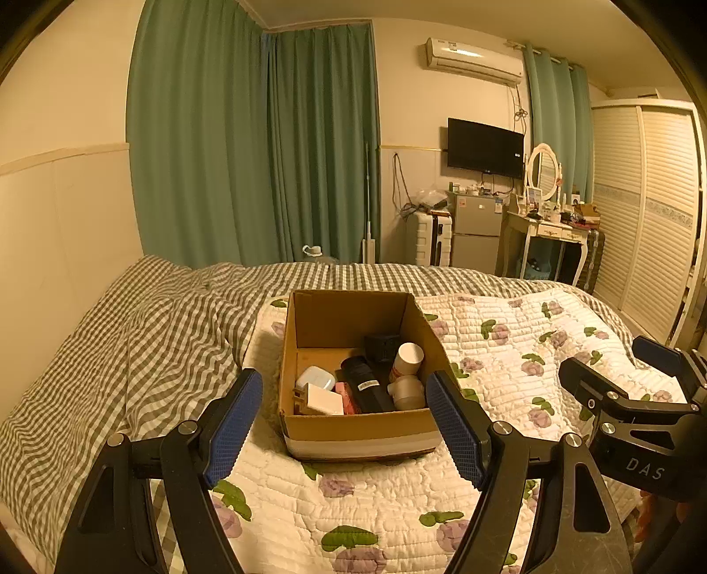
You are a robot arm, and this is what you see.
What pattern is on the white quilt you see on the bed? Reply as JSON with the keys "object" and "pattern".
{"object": "white quilt", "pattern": "purple flowers with green leaves"}
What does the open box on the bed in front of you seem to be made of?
Brown cardboard
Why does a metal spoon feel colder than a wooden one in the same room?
Metal conducts heat away from your skin faster than wood does, so it feels colder.
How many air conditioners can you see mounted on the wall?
There is one air conditioner on the wall.
For this image, determine the depth of the spot at pixel [358, 431]. (in centimeters)
23.9 cm or so.
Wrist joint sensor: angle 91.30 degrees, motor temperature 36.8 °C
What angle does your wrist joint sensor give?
91.30 degrees
